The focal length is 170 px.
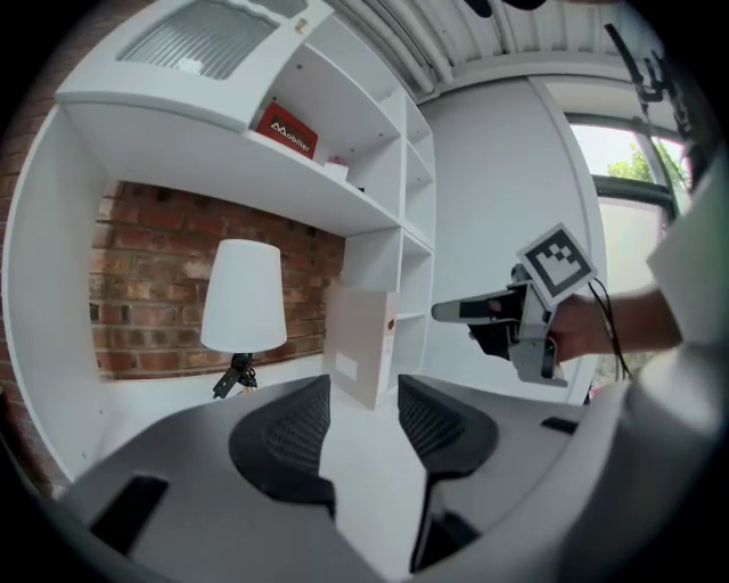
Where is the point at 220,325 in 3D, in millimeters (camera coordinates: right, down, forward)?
(-216, 51, 212)

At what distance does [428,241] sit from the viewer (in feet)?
2.07

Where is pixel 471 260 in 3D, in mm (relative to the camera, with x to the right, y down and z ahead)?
(600, -173, 870)

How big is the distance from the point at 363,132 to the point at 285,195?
37.5 centimetres

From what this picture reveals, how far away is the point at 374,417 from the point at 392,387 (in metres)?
0.14

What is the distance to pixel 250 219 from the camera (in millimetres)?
426

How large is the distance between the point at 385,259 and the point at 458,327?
2.250 ft

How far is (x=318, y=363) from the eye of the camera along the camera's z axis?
560 millimetres

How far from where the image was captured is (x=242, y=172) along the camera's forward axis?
0.23m

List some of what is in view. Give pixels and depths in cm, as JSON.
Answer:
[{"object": "box file", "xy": [362, 349], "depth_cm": 44.5}]

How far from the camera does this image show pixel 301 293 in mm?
581

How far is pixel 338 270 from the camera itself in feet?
2.30

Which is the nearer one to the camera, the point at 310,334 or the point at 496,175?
the point at 310,334

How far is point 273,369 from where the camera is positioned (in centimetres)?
43.8

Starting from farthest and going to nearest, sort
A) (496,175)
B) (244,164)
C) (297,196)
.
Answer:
(496,175) > (297,196) > (244,164)

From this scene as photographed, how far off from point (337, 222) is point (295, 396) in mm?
486

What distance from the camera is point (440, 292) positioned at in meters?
0.98

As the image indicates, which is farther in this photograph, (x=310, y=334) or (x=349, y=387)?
(x=310, y=334)
